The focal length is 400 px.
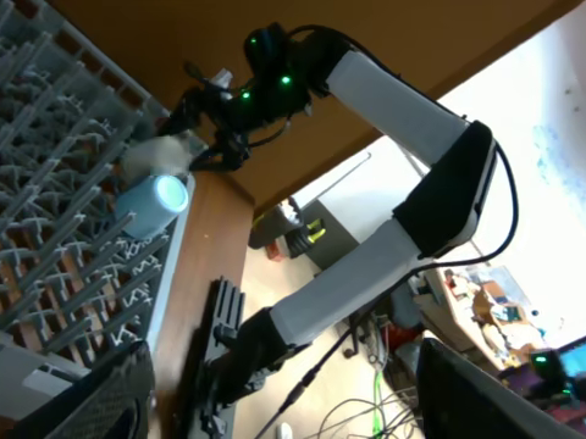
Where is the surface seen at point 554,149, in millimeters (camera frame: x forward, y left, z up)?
(2225, -1469, 394)

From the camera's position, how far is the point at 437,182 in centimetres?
39.9

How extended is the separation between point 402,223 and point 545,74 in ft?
7.011

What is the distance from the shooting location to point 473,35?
704 mm

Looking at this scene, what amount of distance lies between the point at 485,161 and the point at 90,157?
1.791ft

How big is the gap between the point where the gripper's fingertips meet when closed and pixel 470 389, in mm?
42

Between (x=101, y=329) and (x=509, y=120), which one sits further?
(x=509, y=120)

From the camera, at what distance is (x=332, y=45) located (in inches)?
19.09

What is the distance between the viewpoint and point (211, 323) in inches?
24.30

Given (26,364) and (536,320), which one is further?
(536,320)

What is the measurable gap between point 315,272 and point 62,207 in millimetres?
2655

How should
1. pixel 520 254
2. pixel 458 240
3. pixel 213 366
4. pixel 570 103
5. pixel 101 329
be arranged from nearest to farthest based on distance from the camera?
pixel 458 240
pixel 101 329
pixel 213 366
pixel 570 103
pixel 520 254

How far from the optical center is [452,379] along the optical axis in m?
0.076

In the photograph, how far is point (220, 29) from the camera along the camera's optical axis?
68.2 cm

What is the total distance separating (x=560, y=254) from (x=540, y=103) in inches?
40.90

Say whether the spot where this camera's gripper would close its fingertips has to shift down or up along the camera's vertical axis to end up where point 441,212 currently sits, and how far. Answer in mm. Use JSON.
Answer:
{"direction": "up", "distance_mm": 41}

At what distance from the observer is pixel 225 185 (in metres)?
0.901

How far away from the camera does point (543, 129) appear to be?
2177 mm

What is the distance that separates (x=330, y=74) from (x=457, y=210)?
0.228m

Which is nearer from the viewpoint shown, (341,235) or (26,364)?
(26,364)

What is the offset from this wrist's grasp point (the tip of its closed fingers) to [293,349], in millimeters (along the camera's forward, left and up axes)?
(385, -2, -124)

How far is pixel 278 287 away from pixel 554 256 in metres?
1.803

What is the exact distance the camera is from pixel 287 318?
477mm

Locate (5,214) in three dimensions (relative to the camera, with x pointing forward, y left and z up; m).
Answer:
(0.410, 0.303, 0.006)

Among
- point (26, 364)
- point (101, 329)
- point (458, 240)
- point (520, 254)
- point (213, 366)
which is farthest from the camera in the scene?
point (520, 254)

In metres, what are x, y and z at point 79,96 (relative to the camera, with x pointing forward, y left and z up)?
(0.658, 0.358, 0.206)

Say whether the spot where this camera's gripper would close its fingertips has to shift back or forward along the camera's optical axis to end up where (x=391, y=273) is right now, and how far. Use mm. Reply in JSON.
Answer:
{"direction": "forward", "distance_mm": 333}
